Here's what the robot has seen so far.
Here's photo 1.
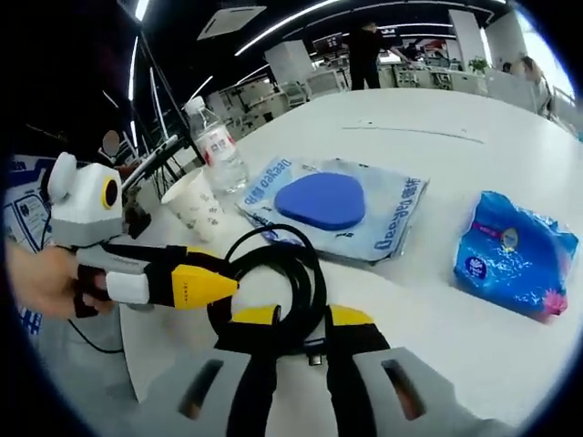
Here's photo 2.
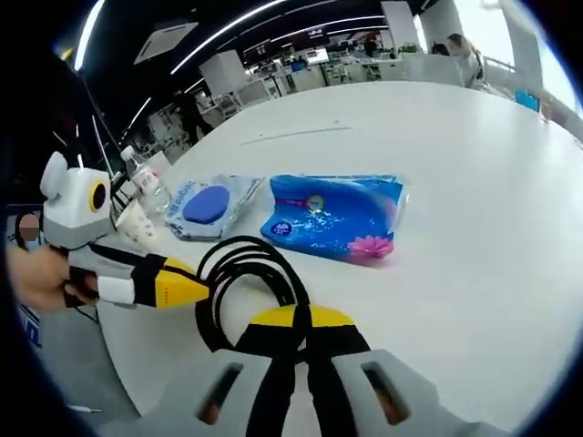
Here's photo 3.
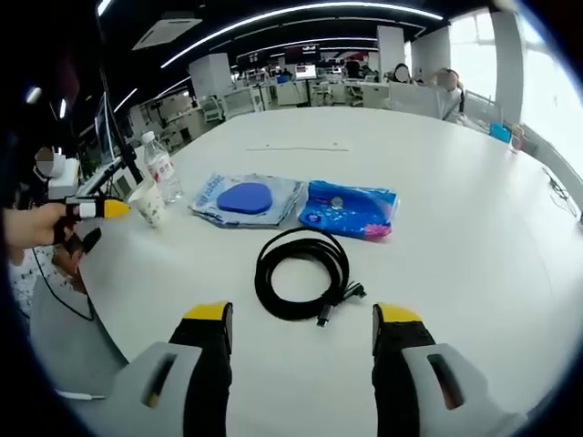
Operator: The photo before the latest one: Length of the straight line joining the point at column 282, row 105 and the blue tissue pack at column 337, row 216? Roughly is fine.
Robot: ~702 millimetres
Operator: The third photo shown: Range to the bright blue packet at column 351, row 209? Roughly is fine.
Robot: ~272 millimetres
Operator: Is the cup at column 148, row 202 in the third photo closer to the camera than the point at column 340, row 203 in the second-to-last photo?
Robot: no
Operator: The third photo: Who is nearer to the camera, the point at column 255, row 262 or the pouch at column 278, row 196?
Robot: the point at column 255, row 262
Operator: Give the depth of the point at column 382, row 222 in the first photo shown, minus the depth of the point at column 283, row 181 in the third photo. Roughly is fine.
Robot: -190 millimetres
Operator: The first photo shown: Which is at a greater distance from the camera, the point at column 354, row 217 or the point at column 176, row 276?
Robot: the point at column 354, row 217
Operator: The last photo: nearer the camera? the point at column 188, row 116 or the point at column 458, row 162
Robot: the point at column 458, row 162
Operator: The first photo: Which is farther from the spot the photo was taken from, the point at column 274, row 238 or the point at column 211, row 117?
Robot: the point at column 211, row 117
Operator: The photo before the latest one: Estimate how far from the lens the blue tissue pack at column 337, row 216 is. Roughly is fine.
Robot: ~181 millimetres
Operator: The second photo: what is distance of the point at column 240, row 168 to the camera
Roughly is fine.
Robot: ~352 millimetres
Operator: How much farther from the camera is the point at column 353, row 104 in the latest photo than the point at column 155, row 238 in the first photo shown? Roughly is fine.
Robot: 3231 millimetres
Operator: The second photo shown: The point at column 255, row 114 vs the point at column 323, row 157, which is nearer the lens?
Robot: the point at column 323, row 157
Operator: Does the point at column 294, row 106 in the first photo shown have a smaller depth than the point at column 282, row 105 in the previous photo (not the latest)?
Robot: no
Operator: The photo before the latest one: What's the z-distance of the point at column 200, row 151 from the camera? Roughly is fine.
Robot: ~609 millimetres
